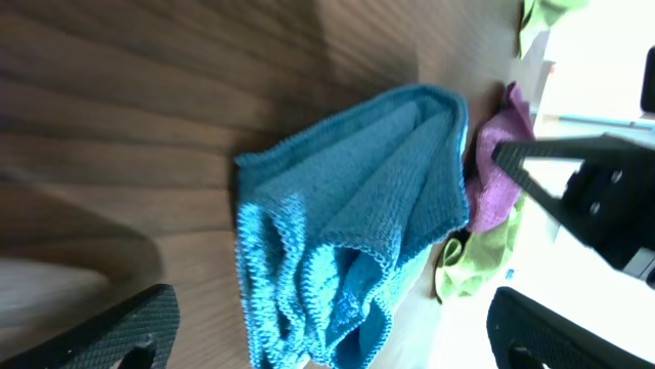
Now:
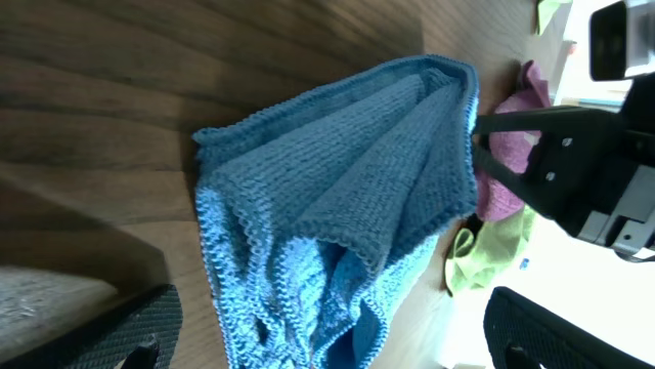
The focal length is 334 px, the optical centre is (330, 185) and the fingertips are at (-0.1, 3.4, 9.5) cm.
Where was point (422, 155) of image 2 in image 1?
[422, 176]
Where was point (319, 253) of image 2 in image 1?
[335, 259]
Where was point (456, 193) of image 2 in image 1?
[452, 209]
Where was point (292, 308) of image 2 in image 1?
[315, 304]
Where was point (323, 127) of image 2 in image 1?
[339, 152]
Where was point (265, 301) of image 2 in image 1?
[290, 299]
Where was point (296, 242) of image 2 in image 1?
[322, 249]
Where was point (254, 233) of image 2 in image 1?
[290, 241]
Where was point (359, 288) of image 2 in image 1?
[373, 287]
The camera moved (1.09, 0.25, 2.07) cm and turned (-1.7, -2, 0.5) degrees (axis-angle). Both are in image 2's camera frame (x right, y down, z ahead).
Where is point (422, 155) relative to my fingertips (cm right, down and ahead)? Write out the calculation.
Match in image 1: (422, 176)
Lens distortion: small
Without the rotation = (422, 176) rotated by (1.7, 2, -0.5) degrees = (435, 165)
Disparity in x = 435 - 422 = 13 px
Pixels from centre = 435 - 330 = 105 px
Depth = (focal length × move right - pixels from centre × move ahead) / disparity = (334 × 1.09 - 105 × 2.07) / 13 = (364.06 - 217.35) / 13 = 146.71 / 13 = 11.3 cm
Right of the camera = (x - centre x) × depth / focal length = (422 - 330) × 11.3 / 334 = 3.1 cm
Down from the camera = (y - centre y) × depth / focal length = (155 - 185) × 11.3 / 334 = -1.0 cm
Offset = (right, down, depth) - fingertips = (3.1, -1.0, 11.3) - (-0.1, 3.4, 9.5) = (3.2, -4.4, 1.8) cm
If I closed now, would that point be between the fingertips? no
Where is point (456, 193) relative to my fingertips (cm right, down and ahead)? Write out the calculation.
Match in image 1: (452, 209)
Lens distortion: small
Without the rotation = (452, 209) rotated by (1.7, 2, -0.5) degrees = (465, 198)
Disparity in x = 465 - 456 = 9 px, too small to triangulate
Estimated depth ≈ 9.6 cm
Right of the camera = (x - centre x) × depth / focal length = (456 - 330) × 9.6 / 334 = 3.6 cm
Down from the camera = (y - centre y) × depth / focal length = (193 - 185) × 9.6 / 334 = 0.2 cm
Offset = (right, down, depth) - fingertips = (3.6, 0.2, 9.6) - (-0.1, 3.4, 9.5) = (3.7, -3.2, 0.1) cm
If I closed now, would that point be between the fingertips? no
